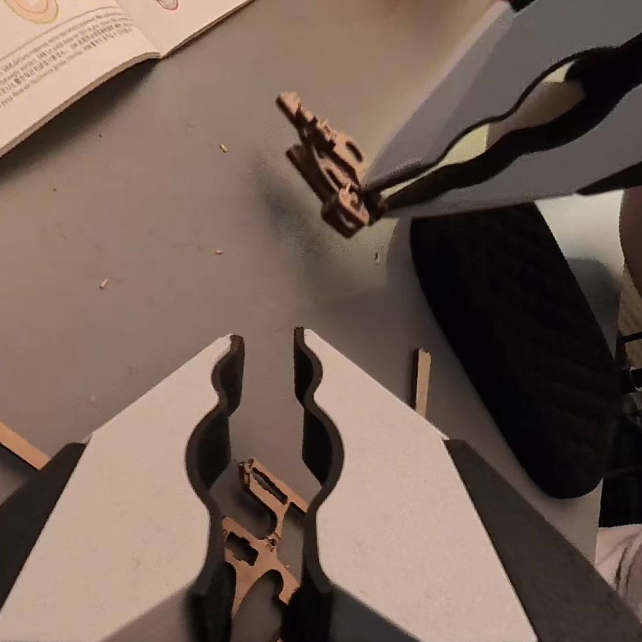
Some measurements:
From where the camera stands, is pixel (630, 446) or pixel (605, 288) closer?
Pixel (605, 288)
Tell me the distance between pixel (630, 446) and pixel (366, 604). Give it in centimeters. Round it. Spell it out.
Two hundred five centimetres
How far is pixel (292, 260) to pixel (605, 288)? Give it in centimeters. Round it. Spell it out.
Thirty-two centimetres
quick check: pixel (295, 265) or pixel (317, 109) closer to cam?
Pixel (295, 265)
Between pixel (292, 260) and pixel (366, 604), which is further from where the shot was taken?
Pixel (292, 260)
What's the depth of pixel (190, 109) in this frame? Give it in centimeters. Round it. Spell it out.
Twenty centimetres
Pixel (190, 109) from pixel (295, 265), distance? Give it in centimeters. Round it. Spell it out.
Seven centimetres
